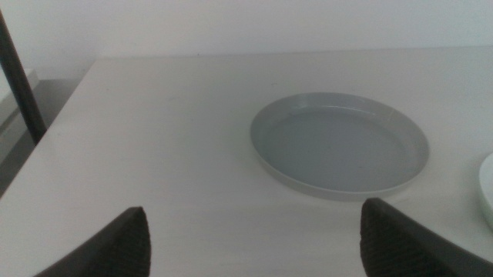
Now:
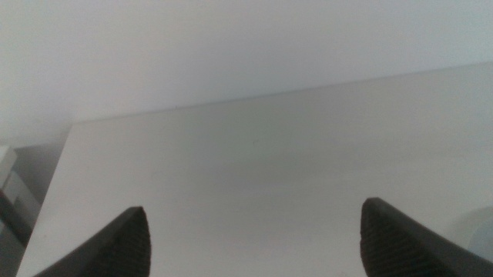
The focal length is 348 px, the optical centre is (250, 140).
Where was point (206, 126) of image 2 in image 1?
[226, 70]
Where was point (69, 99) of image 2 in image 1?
[97, 33]
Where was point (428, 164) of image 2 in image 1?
[449, 110]
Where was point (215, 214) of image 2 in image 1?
[229, 130]
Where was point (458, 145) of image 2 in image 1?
[480, 100]
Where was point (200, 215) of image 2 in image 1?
[214, 131]
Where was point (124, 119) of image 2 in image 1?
[147, 60]
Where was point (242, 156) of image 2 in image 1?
[260, 92]
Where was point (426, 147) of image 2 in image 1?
[447, 98]
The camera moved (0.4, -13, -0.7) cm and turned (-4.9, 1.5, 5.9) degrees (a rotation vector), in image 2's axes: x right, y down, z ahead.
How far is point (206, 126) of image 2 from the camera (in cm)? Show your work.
Match in image 1: (226, 70)
Lens distortion: small
Without the rotation = (226, 70) rotated by (4.9, -1.5, -5.9) degrees = (207, 42)
Parallax in y = 42 - 126 = -84 px
Pixels from centre = 42 - 140 = -98 px
Depth = (focal length * move down - pixels from centre * move ahead) / parallax = (348 * (-13) - (-98) * (-0.7)) / (-84) = (-4524 - 68.6) / (-84) = -4592.6 / (-84) = 54.7 cm
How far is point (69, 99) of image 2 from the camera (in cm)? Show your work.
Match in image 1: (97, 33)
Lens distortion: small
Without the rotation = (97, 33) rotated by (4.9, -1.5, -5.9) degrees = (69, 16)
Parallax in y = 16 - 99 = -83 px
Pixels from centre = 16 - 140 = -124 px
Depth = (focal length * move down - pixels from centre * move ahead) / parallax = (348 * (-13) - (-124) * (-0.7)) / (-83) = (-4524 - 86.8) / (-83) = -4610.8 / (-83) = 55.6 cm
